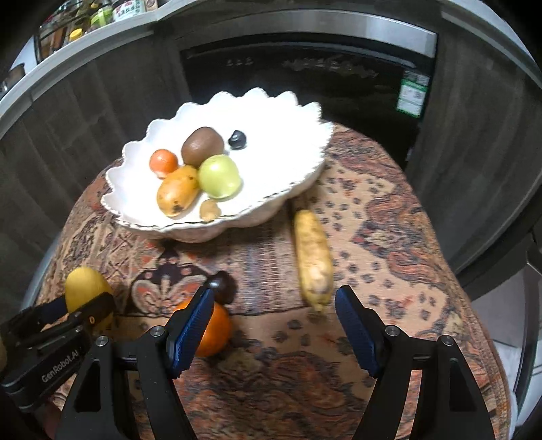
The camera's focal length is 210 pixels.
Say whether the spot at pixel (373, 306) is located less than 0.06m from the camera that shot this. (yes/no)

no

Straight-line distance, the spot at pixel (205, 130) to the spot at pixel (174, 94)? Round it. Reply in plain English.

Around 0.43m, point to point.

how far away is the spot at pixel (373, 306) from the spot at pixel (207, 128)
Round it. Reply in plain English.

Around 0.28m, point to point.

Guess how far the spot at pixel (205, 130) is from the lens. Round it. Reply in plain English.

The spot at pixel (205, 130) sits about 0.24m away.

